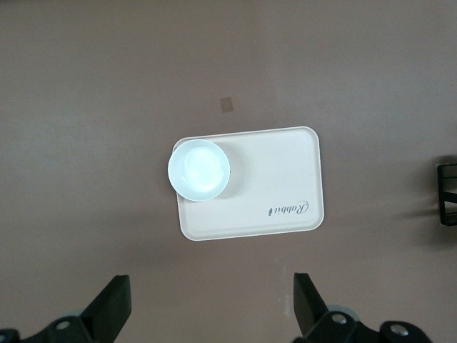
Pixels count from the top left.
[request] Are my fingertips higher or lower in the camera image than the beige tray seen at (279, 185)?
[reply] In the camera image, the fingertips appear lower than the beige tray seen at (279, 185).
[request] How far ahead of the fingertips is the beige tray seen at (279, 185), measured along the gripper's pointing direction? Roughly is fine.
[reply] The axial distance from the jaws to the beige tray is 0.43m.
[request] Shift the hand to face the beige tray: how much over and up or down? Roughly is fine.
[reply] Relative to where the gripper currently aims, the beige tray lies 0.11m right and 0.00m up.
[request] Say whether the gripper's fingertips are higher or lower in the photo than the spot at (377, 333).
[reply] In the photo, the gripper's fingertips appear higher than the spot at (377, 333).
